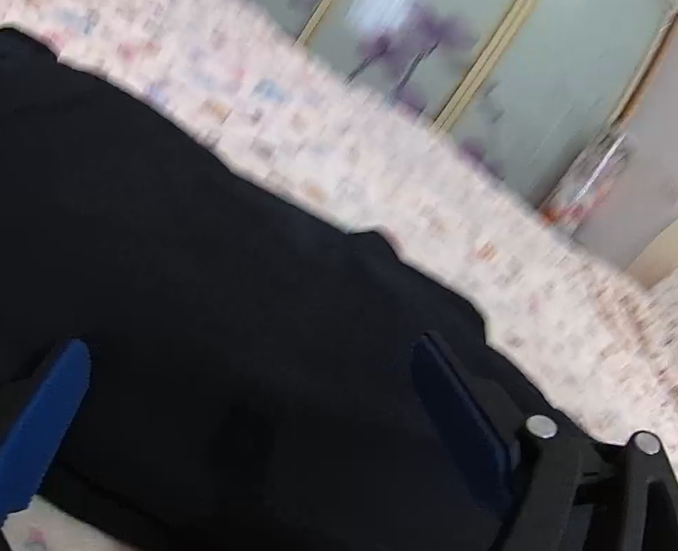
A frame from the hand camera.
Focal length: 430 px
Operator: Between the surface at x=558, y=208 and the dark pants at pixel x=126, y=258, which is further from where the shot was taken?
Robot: surface at x=558, y=208
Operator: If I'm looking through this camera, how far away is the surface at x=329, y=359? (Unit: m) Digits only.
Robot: 0.181
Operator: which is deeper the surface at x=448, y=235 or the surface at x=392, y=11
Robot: surface at x=392, y=11
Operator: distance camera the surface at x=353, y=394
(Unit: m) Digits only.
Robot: 0.174
